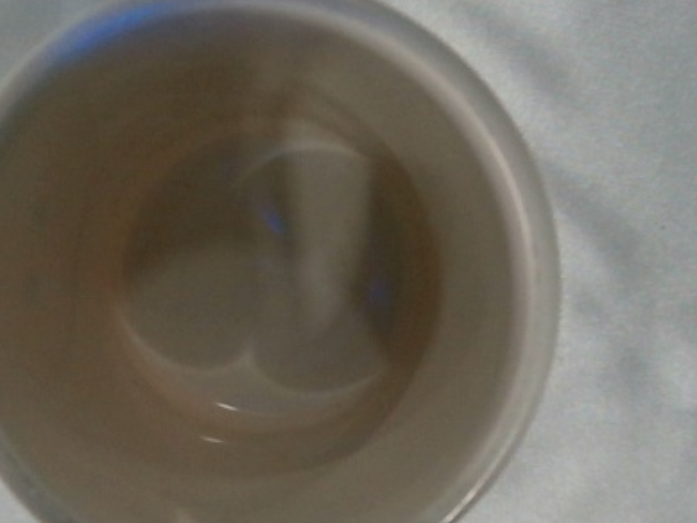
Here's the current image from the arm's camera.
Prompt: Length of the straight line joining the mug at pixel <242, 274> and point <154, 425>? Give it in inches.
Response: Looks like 1.8 in.

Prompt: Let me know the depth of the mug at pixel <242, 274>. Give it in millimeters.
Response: That's 181 mm.

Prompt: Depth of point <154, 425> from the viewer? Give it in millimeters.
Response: Close to 155 mm.

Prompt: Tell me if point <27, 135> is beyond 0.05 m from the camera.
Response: yes

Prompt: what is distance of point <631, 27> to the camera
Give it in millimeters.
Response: Roughly 194 mm from the viewpoint.

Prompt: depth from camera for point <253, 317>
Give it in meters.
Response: Around 0.182 m.

